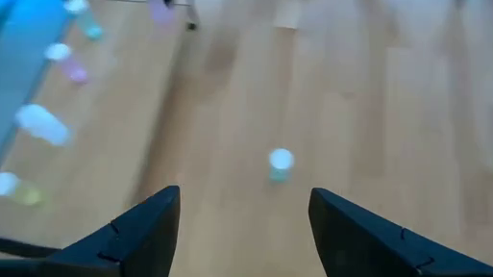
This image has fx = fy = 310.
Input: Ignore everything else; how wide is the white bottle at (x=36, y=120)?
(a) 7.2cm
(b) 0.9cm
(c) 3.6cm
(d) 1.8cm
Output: c
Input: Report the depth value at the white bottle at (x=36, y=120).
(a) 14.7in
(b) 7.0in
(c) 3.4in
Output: a
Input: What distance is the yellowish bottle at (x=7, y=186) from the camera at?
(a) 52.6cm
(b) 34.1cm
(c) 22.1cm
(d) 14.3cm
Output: b
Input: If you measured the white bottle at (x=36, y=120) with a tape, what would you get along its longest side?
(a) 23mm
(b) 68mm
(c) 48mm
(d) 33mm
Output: b
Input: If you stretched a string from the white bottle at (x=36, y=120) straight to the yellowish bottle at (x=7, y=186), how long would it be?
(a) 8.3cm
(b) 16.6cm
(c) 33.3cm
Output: a
